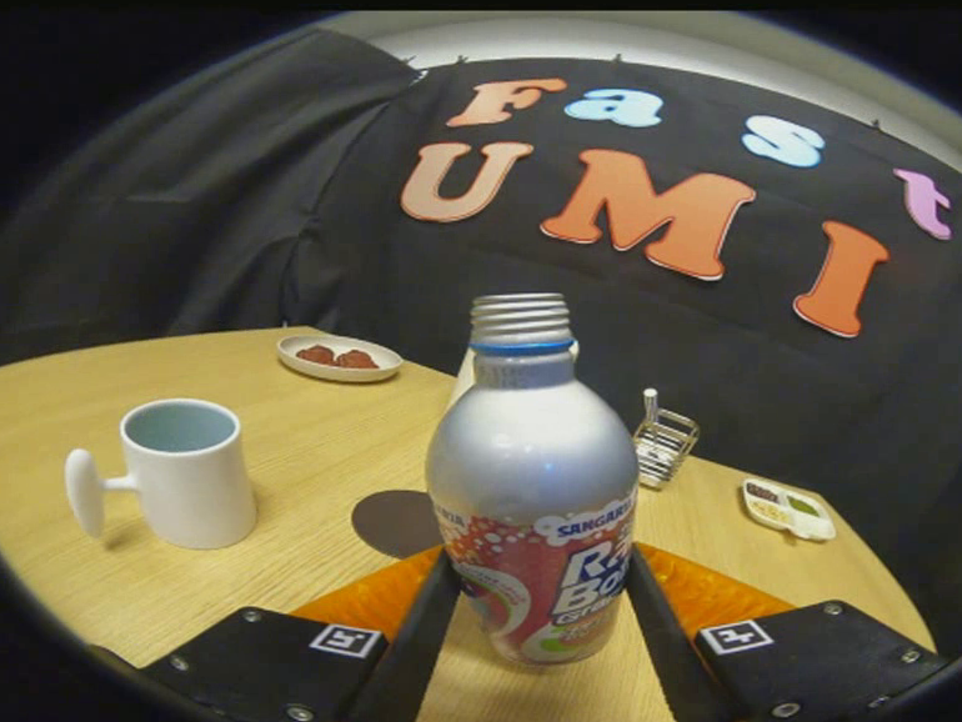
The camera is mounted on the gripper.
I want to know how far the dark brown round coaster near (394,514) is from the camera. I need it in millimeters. 277
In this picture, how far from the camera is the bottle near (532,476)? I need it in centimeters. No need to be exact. 10
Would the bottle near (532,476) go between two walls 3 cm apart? No
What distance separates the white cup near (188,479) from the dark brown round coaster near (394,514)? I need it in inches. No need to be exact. 6
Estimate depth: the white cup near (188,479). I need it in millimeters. 139
